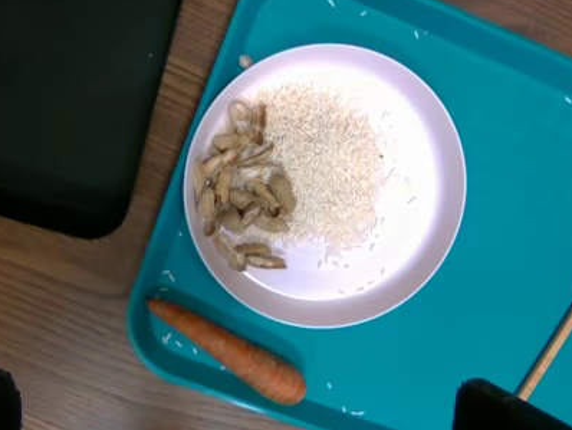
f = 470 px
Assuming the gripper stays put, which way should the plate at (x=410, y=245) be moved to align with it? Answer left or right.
left
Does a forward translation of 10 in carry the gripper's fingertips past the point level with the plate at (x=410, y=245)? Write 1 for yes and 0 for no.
1
